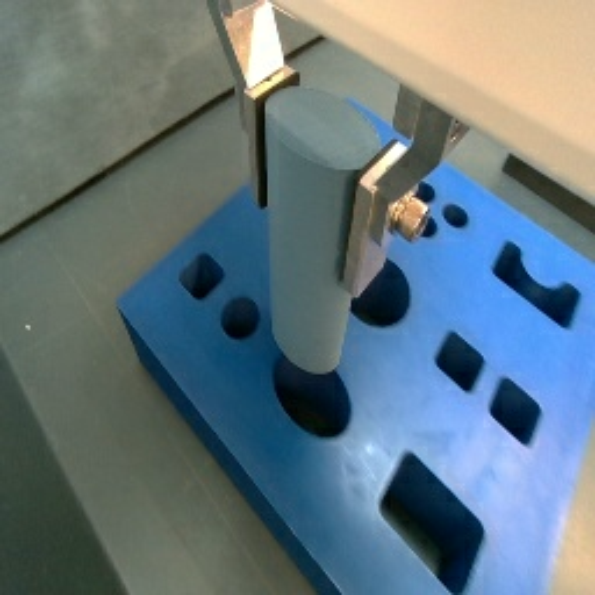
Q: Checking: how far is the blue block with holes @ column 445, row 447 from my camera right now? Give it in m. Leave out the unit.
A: 0.180
